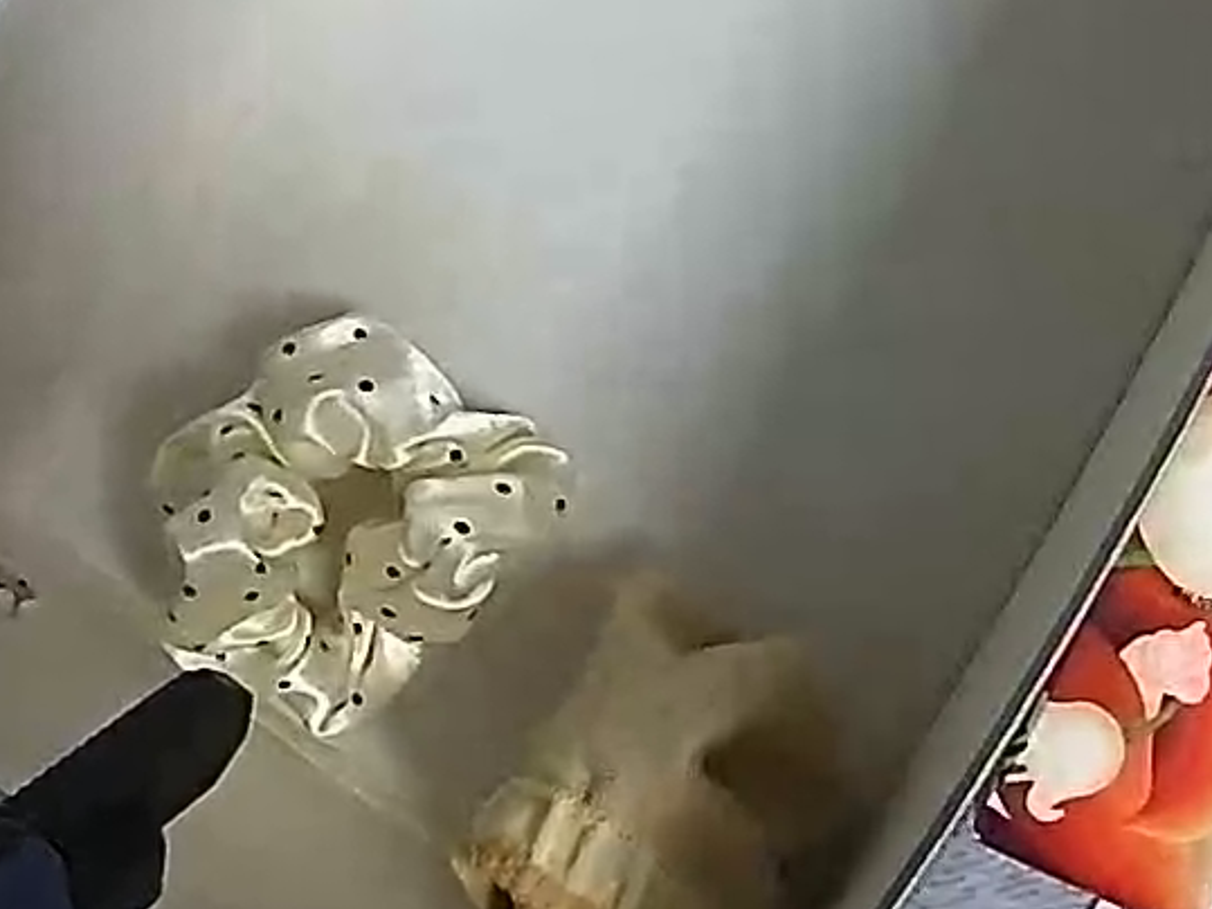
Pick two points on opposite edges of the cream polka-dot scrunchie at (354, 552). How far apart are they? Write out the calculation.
Real size ≈ 6.5 cm
Edge pixels: (207, 408), (462, 635)
Size in the image = √((462 - 207)² + (635 - 408)²) = 341 px
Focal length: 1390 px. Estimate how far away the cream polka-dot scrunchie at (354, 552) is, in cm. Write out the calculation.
Distance = focal length × real size / size in the image = 1390 × 6.5 / 341 = 26.5 cm
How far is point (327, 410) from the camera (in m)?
0.248
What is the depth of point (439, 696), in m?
0.278
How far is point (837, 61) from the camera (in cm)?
27.2
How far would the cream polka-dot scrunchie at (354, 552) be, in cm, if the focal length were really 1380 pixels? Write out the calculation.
Distance = focal length × real size / size in the image = 1380 × 6.5 / 341 = 26.3 cm
